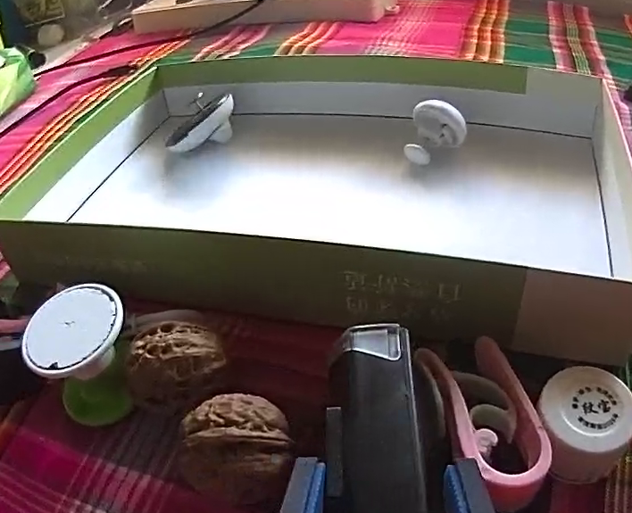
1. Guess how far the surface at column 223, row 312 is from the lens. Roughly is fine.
I'd estimate 0.19 m.
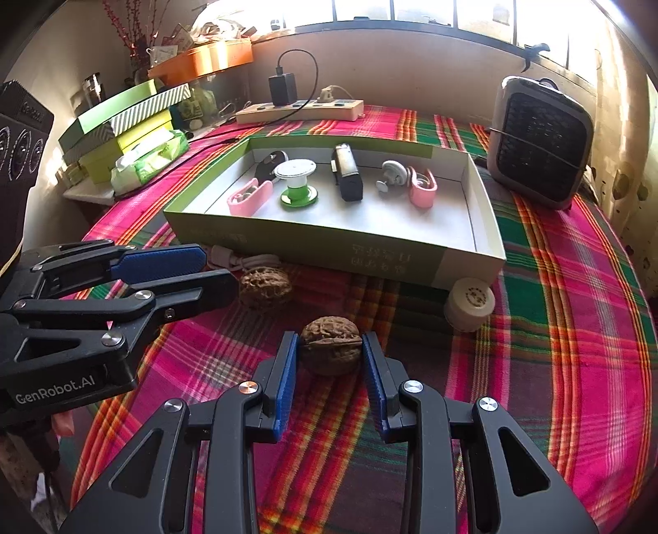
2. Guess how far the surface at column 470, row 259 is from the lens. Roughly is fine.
I'd estimate 0.12 m.
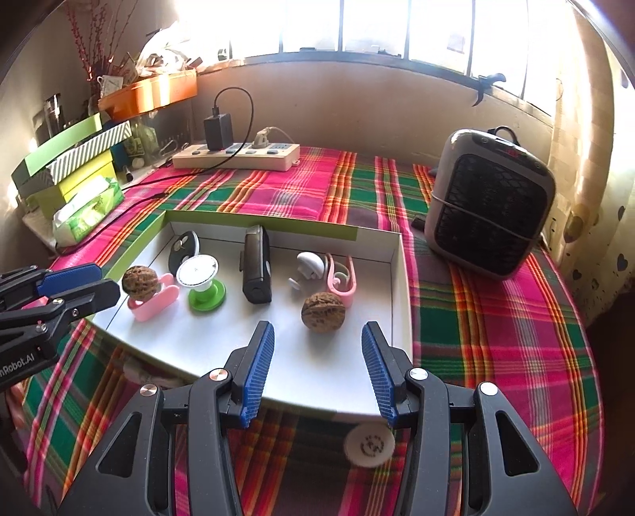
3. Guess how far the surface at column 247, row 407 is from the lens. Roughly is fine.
I'd estimate 0.07 m.
